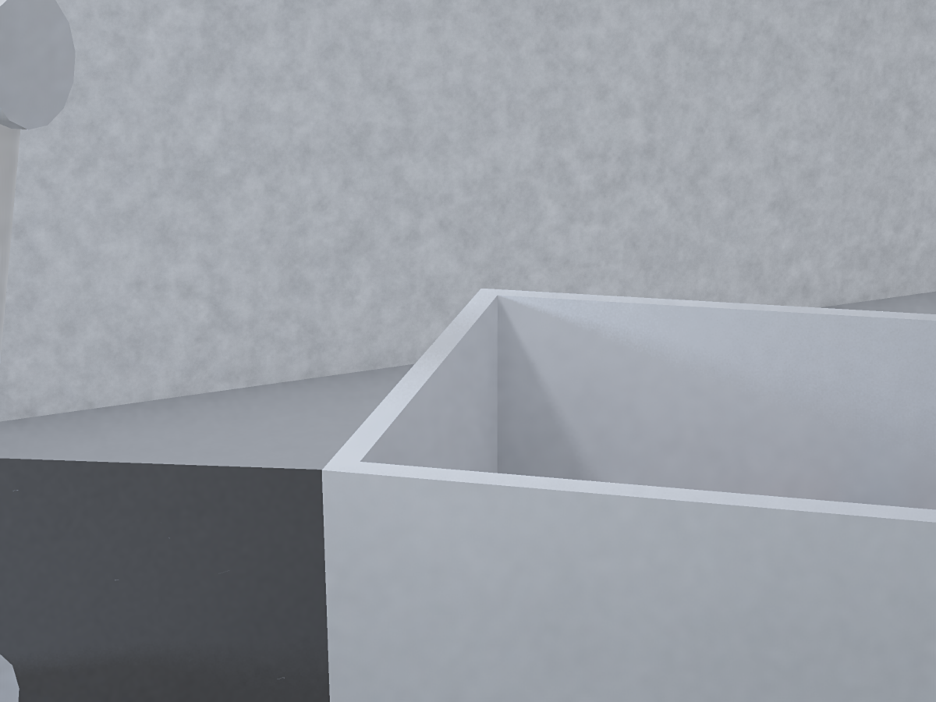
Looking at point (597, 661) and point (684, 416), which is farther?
point (684, 416)

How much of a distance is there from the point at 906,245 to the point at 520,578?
4.747 meters

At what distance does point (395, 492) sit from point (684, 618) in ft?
0.427

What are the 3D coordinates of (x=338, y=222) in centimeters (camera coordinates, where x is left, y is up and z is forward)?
(35.4, 34.9, 435.2)

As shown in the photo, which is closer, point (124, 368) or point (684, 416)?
point (684, 416)

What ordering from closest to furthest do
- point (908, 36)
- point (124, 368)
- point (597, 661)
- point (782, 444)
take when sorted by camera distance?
point (597, 661) < point (782, 444) < point (124, 368) < point (908, 36)

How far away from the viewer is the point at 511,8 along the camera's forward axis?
4.388m

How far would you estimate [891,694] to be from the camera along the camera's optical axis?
644 millimetres

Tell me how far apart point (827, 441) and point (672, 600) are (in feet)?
0.967

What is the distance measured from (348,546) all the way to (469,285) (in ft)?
12.787

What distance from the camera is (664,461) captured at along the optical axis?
3.096ft

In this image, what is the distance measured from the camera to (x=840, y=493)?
92.4 cm

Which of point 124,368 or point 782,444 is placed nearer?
point 782,444

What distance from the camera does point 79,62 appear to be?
395.5 cm

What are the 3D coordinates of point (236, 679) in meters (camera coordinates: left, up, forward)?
(0.137, -0.195, 0.949)

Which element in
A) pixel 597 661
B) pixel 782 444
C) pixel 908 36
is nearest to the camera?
pixel 597 661

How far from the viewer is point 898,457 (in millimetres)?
910

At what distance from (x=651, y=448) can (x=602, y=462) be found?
0.031 m

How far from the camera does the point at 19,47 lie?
0.655 metres

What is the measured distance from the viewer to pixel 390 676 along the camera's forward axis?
69.6cm

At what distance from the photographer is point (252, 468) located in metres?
1.274

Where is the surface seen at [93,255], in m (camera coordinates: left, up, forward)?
(0.962, 0.245, 4.101)

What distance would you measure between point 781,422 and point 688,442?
56 millimetres
